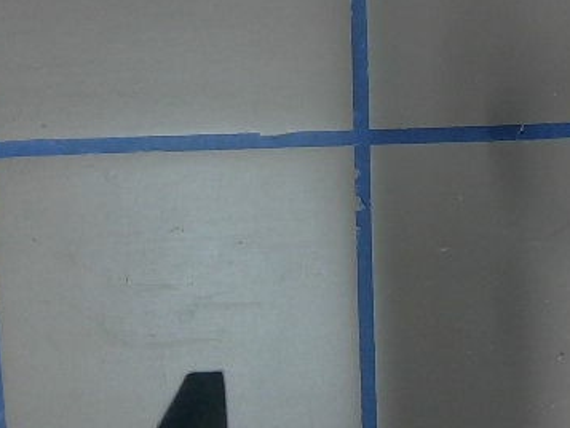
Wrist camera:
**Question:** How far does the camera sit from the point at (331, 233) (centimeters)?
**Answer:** 47.6 cm

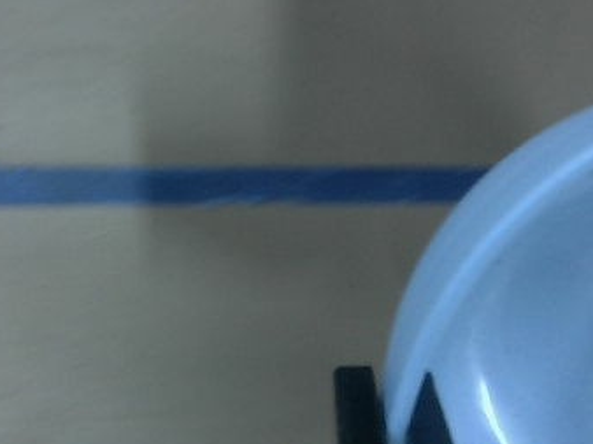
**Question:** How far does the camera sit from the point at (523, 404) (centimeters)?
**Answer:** 19.5 cm

